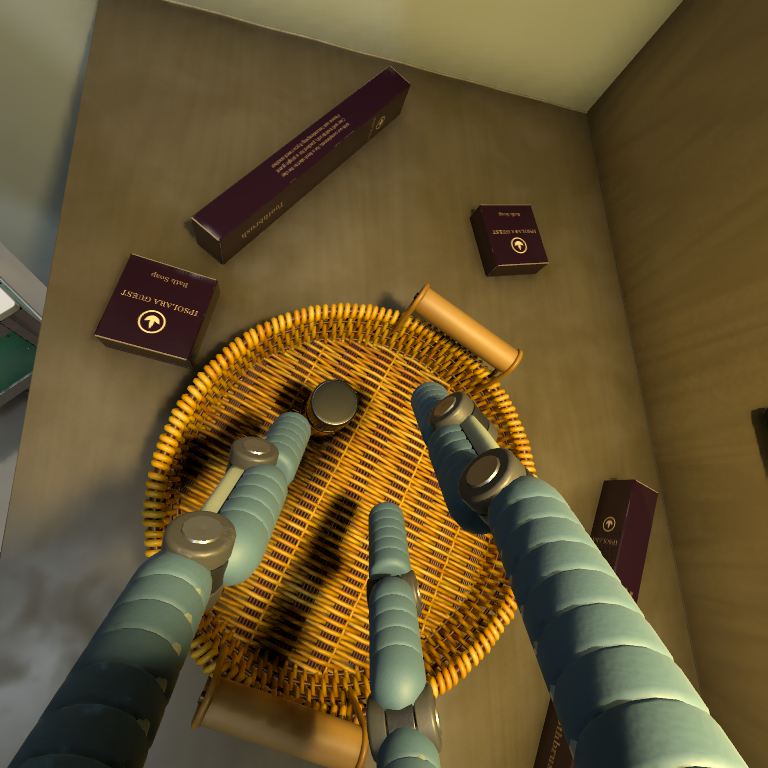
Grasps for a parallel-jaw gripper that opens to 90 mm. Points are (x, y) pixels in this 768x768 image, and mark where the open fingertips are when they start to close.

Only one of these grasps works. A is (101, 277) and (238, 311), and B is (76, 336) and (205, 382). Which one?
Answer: A

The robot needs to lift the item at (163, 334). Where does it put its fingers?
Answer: [[129, 376], [190, 260]]

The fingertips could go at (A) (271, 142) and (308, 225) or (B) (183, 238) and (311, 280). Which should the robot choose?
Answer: A

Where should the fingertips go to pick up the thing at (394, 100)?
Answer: [[270, 137], [351, 193]]

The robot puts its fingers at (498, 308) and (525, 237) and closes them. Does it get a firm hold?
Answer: No

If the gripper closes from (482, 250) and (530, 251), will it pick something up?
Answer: No

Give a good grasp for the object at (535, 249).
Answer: [[500, 203], [529, 286]]

